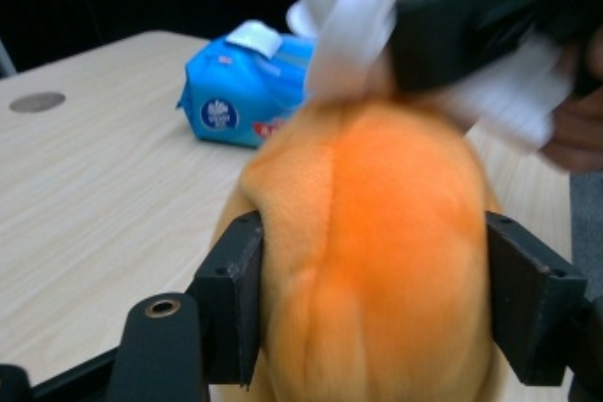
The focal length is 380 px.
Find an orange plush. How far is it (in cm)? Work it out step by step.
Position in the image: (363, 185)
Endpoints: (263, 260), (486, 260)
Apparent span = 486 - 263 = 223 px
True span ≈ 5.1 cm
Distance from the camera = focal length × true span / apparent span = 380 × 5.1 / 223 = 8.7 cm
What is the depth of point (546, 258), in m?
0.075
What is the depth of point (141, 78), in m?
0.452
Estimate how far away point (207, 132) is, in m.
0.337
